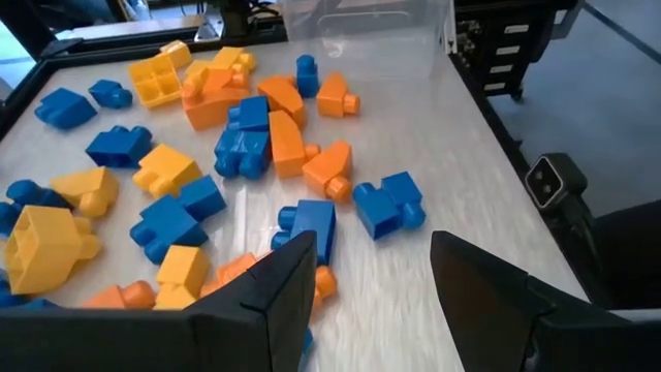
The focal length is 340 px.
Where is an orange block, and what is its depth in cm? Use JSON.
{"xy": [326, 169], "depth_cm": 38.0}
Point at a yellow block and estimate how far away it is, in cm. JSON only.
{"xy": [88, 187], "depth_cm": 39.4}
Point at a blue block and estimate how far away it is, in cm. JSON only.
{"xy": [120, 146], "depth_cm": 43.7}
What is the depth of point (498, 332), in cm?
6.8
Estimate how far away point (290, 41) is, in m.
0.50
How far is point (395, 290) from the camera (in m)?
0.32
